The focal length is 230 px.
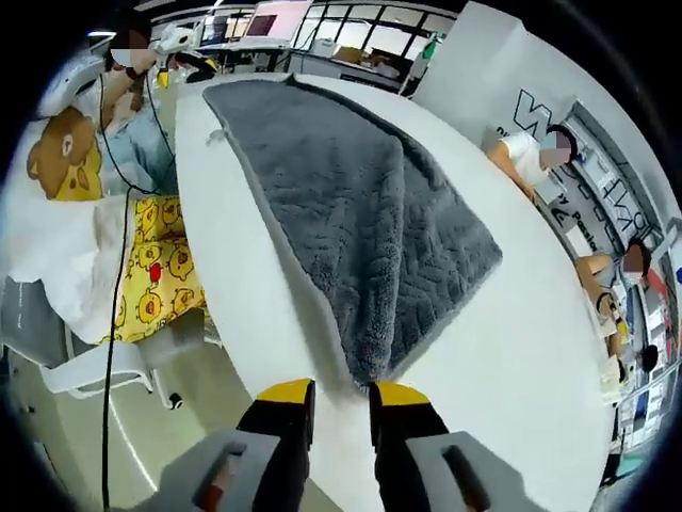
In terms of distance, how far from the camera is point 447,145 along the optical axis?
55.6 centimetres

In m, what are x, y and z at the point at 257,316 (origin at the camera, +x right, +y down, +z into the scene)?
(-0.057, 0.028, 0.140)

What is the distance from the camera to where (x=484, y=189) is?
451mm

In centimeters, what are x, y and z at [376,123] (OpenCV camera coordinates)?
(7.1, -31.7, 39.3)

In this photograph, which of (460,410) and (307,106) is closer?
(460,410)

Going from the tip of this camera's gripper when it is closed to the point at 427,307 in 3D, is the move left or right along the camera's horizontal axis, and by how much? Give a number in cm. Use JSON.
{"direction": "right", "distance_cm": 5.8}

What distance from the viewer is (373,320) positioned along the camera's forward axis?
141 millimetres

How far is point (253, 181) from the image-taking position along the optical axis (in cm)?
20.2

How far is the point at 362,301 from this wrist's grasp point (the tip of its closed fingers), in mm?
44

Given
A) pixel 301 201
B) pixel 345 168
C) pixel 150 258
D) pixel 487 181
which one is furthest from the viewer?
pixel 487 181

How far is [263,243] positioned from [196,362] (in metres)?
0.74

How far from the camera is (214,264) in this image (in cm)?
14.8

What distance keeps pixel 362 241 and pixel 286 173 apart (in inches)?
4.46

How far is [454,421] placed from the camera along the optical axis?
5.41 inches

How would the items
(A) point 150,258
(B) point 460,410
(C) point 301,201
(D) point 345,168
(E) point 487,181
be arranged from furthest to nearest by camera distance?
(E) point 487,181 → (A) point 150,258 → (D) point 345,168 → (C) point 301,201 → (B) point 460,410

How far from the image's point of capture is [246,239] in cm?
16.8

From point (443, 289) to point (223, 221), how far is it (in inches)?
8.09

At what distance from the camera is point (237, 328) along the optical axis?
13.1 cm

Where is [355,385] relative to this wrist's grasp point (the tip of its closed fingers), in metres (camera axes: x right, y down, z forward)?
(-0.003, 0.019, 0.008)

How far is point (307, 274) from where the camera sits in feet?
0.55

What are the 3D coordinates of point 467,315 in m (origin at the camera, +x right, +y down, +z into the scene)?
(0.127, 0.042, 0.202)

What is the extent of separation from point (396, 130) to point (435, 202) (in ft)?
0.69

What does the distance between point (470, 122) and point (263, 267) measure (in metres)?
2.85

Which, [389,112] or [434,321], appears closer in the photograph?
[434,321]

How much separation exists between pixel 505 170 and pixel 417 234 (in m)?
0.96

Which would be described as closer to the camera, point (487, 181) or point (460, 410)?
point (460, 410)

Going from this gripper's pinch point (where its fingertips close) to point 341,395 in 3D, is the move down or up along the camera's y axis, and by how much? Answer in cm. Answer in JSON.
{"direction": "down", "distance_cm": 2.3}
